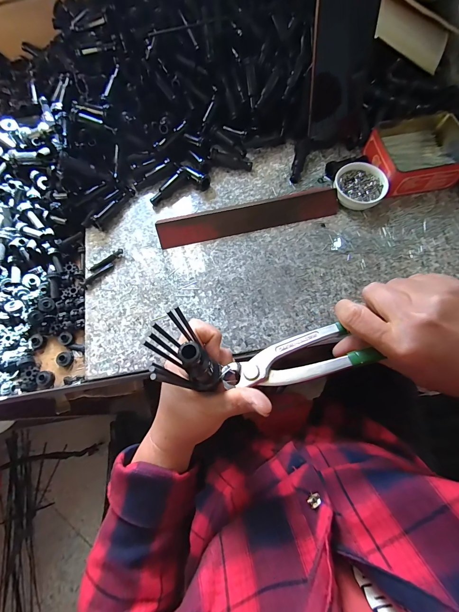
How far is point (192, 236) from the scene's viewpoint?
402 mm

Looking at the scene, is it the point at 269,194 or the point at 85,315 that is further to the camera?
the point at 269,194

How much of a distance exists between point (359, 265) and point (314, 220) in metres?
0.094

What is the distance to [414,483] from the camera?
20.0 centimetres

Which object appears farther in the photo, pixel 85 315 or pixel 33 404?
pixel 33 404

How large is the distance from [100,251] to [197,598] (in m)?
0.384

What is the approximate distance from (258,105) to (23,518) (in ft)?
4.664

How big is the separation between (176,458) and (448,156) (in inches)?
22.72

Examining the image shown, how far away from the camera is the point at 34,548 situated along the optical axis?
3.135 ft

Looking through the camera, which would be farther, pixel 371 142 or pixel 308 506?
pixel 371 142

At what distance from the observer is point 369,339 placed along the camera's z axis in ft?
0.663

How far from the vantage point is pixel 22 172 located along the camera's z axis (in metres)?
0.405

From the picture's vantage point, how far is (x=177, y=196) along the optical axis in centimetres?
43.2

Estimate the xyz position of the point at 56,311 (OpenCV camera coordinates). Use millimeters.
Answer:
(-237, 7, 379)

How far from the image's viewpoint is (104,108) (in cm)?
39.2

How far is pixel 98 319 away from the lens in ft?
1.195

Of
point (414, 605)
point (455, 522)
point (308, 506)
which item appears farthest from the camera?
point (308, 506)

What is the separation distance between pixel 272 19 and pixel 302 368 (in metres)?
0.502

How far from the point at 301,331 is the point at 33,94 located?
0.527 m

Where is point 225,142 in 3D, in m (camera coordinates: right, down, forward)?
(-0.006, -0.266, 0.449)

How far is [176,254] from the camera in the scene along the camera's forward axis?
39.5 centimetres

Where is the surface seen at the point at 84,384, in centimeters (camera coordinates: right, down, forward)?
(-18.2, 9.9, 34.7)

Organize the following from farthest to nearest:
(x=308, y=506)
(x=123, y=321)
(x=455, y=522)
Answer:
(x=123, y=321)
(x=308, y=506)
(x=455, y=522)
